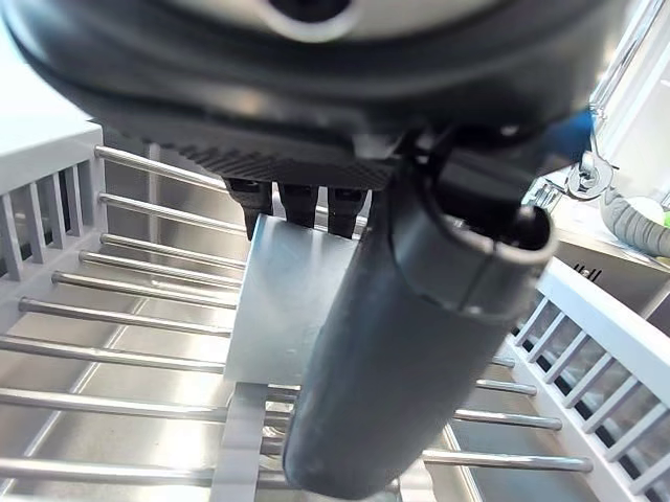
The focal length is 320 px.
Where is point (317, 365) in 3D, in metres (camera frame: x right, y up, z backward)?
(-0.007, -0.022, -0.068)

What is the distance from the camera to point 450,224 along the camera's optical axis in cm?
5.0

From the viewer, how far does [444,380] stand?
62mm

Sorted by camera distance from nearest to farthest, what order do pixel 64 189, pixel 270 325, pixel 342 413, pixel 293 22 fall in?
1. pixel 293 22
2. pixel 342 413
3. pixel 270 325
4. pixel 64 189

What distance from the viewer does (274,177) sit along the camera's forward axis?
0.080 metres

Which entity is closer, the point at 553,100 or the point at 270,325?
the point at 553,100

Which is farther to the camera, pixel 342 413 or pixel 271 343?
pixel 271 343

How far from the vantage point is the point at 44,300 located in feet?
0.583

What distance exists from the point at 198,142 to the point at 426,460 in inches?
5.91

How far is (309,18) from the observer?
42 millimetres

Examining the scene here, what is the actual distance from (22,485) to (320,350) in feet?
0.441

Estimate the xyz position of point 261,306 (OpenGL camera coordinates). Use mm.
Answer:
(-33, -17, -120)

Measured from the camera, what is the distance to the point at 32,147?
0.169 m

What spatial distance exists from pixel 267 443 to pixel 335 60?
0.129 m

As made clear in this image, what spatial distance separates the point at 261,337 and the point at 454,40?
10.9cm

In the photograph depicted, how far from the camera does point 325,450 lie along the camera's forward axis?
0.244ft

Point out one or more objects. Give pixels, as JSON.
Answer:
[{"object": "cup", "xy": [287, 302]}]

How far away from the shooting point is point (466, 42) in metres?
0.044
